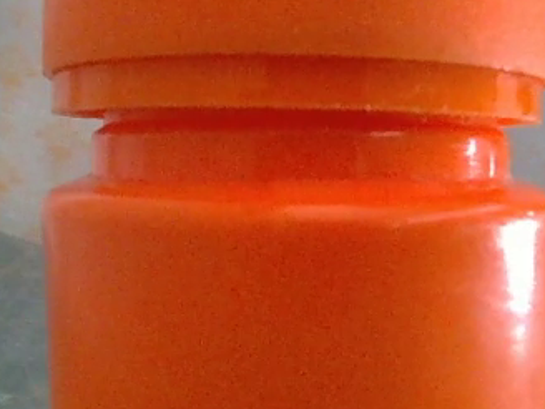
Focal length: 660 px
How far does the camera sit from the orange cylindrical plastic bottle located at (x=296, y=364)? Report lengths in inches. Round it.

2 in

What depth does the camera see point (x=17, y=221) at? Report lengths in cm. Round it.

76 cm

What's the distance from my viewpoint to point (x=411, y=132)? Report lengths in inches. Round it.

2 in

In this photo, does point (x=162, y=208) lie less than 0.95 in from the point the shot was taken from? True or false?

false

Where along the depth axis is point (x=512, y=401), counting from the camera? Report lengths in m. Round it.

0.05 m

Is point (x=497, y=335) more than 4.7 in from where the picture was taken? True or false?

false

